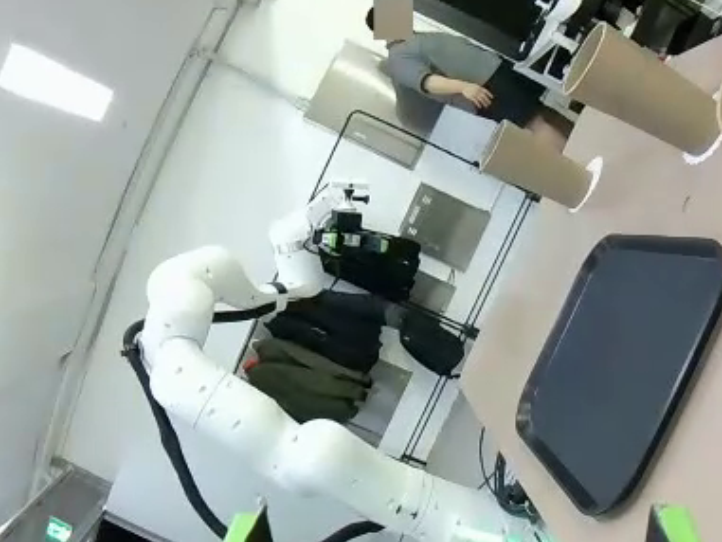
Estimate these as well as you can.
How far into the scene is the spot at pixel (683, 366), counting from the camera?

20.4 inches

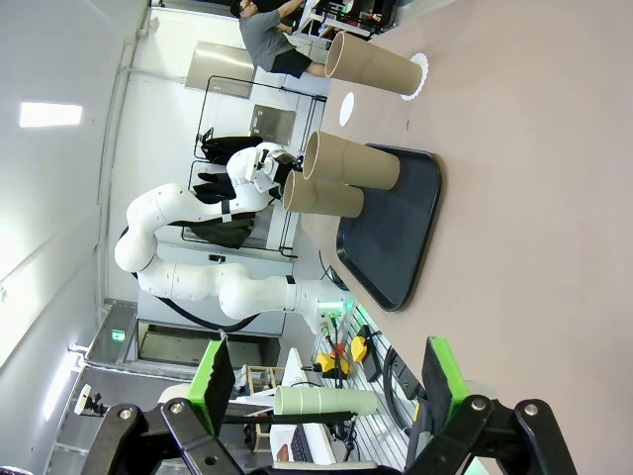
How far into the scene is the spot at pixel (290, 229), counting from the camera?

183.7 inches

